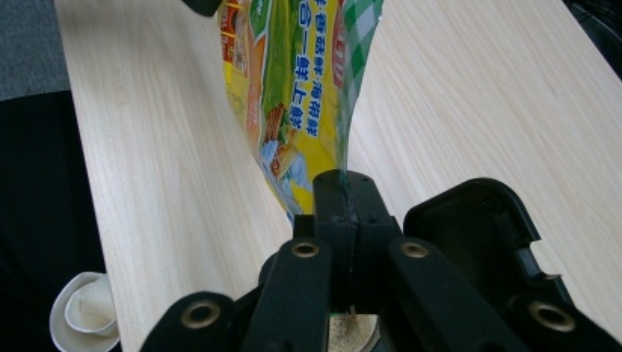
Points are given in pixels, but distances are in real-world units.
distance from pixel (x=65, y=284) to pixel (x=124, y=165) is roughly 17.8 cm
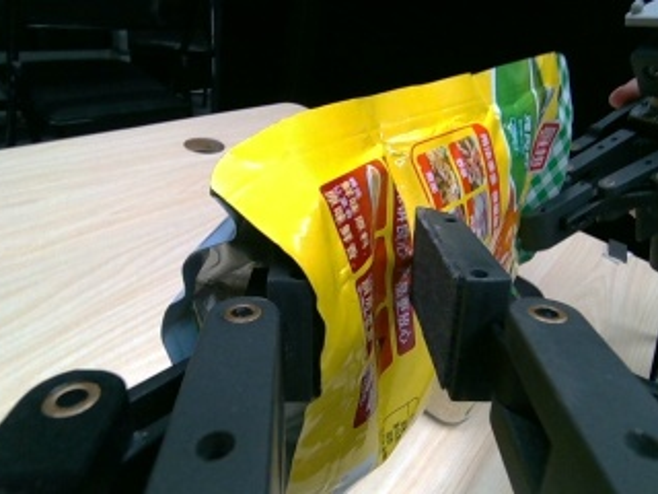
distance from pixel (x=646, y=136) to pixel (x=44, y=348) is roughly 37.0 cm
